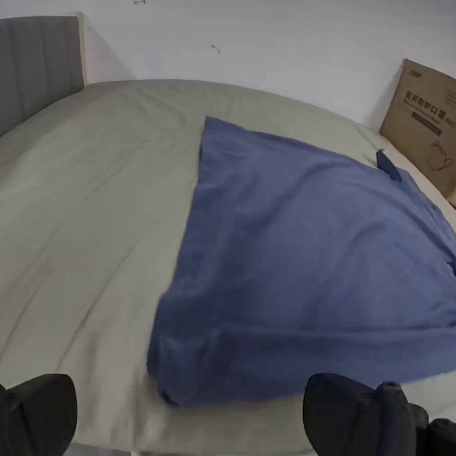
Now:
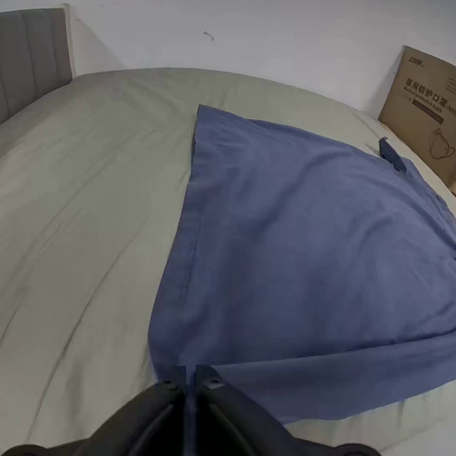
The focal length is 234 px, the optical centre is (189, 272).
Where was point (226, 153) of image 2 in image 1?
[231, 161]
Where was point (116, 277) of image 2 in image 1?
[132, 262]
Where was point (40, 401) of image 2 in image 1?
[56, 369]
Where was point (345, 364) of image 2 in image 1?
[337, 344]
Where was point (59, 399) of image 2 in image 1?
[75, 366]
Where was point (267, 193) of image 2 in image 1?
[267, 197]
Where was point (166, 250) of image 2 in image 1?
[177, 241]
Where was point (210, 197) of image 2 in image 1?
[216, 199]
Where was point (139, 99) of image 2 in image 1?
[149, 109]
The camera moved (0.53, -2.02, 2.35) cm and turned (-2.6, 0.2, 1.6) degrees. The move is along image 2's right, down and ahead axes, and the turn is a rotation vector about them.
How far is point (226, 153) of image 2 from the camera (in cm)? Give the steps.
In image 1: (231, 161)
Lens distortion: too large to triangulate
Depth ≈ 29.0 cm
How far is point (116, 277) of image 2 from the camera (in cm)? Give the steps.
In image 1: (132, 262)
Lens distortion: small
Corrected for the turn = (132, 262) rotated by (2.6, -0.2, -1.6) degrees = (131, 253)
Shift in y = 253 - 277 = -24 px
Pixels from centre = 253 - 272 = -19 px
Depth = (focal length * move down - pixels from centre * move ahead) / shift = (234 * (-2.02) - (-19) * 2.35) / (-24) = (-472.68 - (-44.65)) / (-24) = -428.03 / (-24) = 17.8 cm
